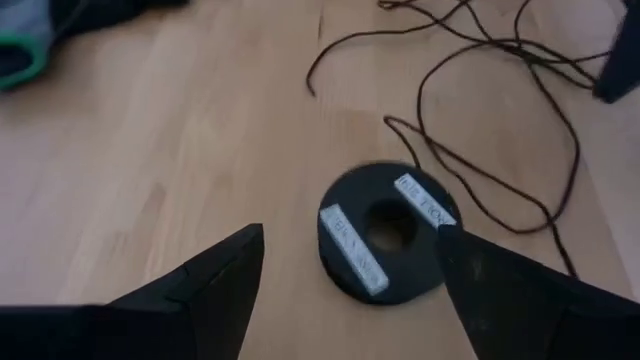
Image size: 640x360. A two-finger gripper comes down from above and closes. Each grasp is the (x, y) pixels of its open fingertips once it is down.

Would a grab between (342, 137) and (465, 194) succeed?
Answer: No

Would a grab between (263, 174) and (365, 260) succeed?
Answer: No

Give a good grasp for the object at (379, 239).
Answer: [[305, 206], [444, 266]]

